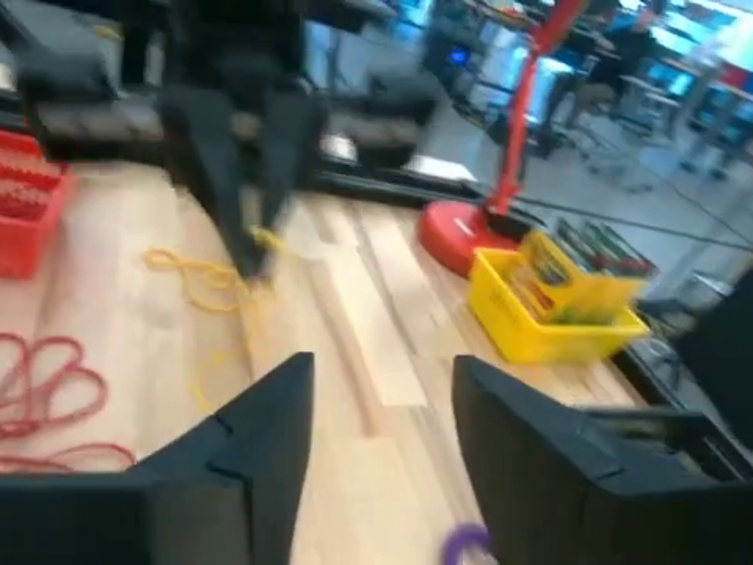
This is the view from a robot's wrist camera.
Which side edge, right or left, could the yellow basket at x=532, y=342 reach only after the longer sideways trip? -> Left
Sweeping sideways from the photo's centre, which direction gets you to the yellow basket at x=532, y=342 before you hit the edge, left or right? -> Right
